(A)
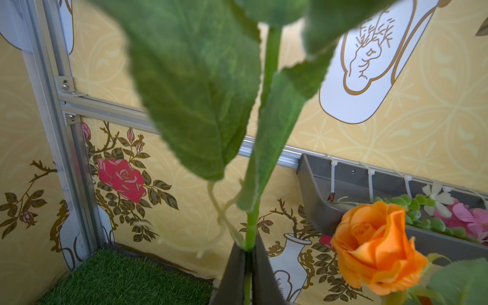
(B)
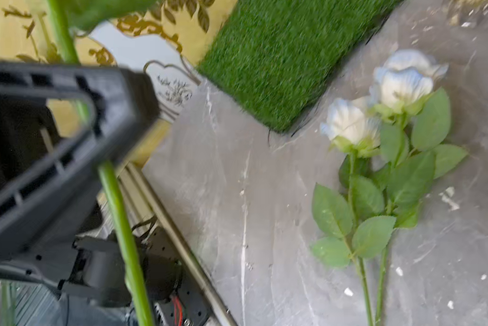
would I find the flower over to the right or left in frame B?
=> right
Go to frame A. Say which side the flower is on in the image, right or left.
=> right
